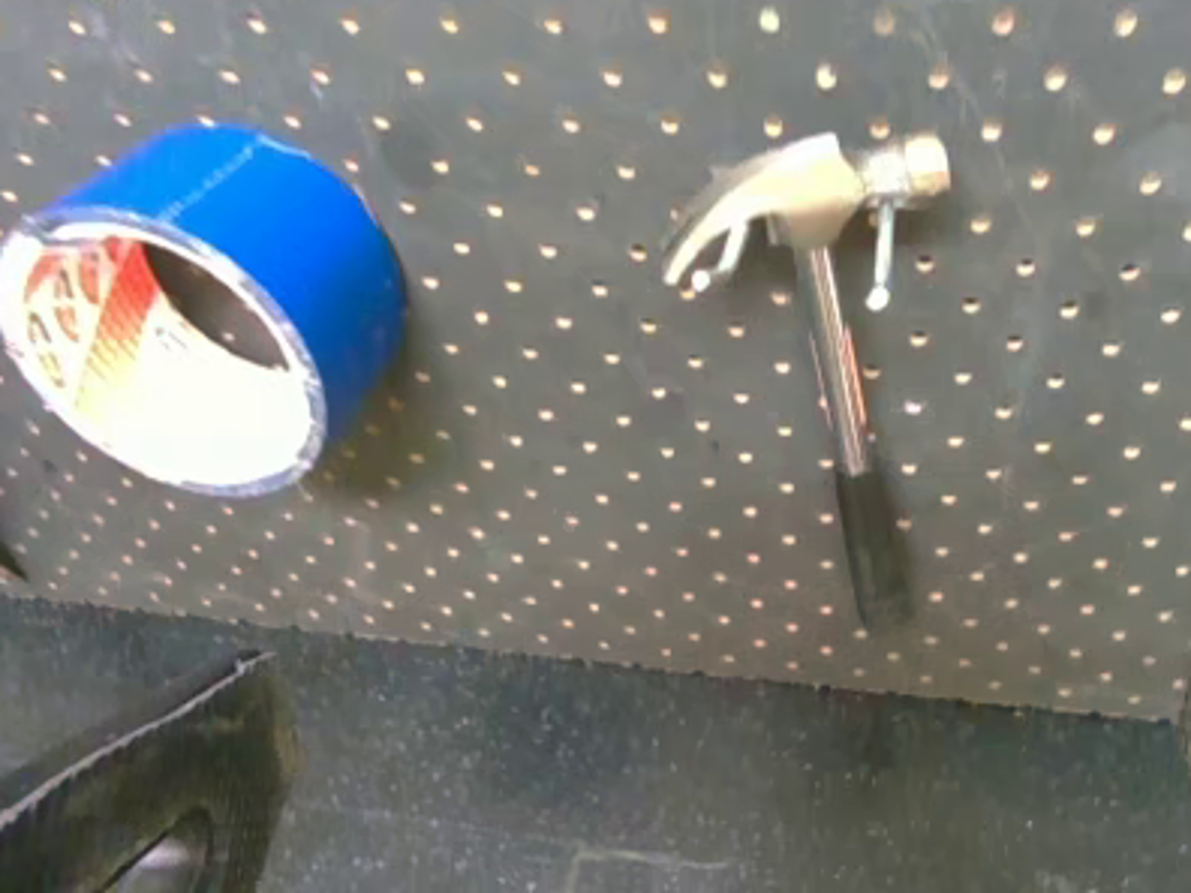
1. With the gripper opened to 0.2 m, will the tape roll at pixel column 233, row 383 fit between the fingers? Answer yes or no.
Yes
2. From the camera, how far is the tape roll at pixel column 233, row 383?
30.4 cm
